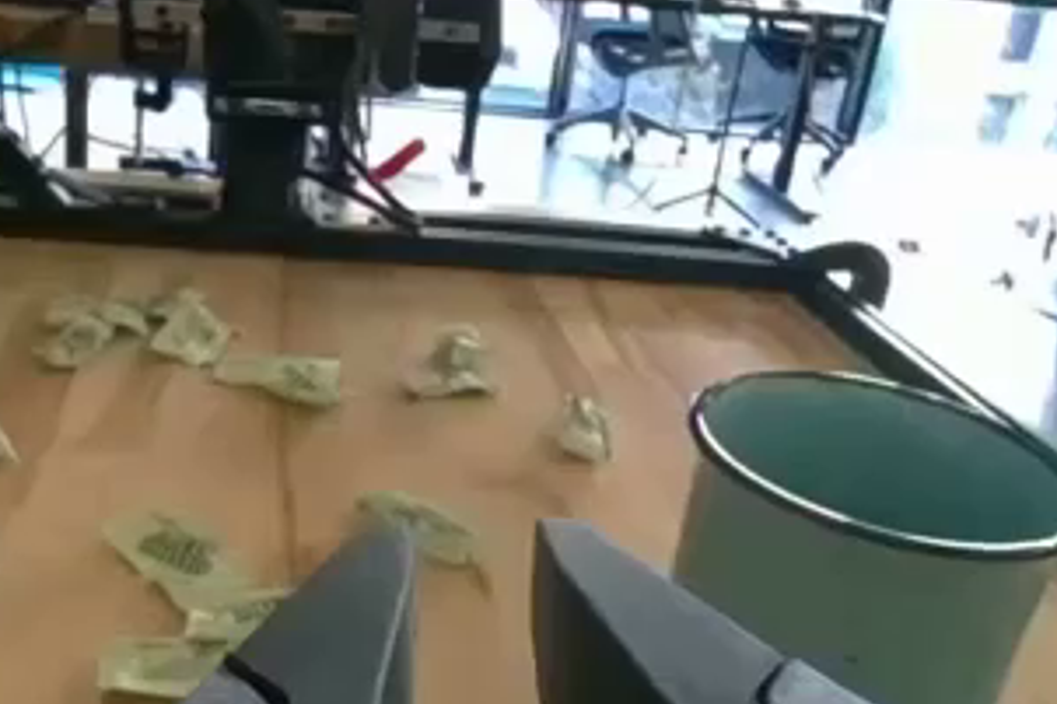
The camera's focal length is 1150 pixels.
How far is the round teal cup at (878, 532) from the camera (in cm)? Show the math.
Actual size ≈ 9.7 cm
Edge pixels: (694, 434), (1031, 614)
Size in pixels = √((1031 - 694)² + (614 - 434)²) = 382 px
Distance from the camera = focal length × actual size / size in pixels = 1150 × 9.7 / 382 = 29.2 cm
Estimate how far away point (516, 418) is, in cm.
55.1
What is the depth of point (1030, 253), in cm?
378.4
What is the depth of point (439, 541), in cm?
43.4
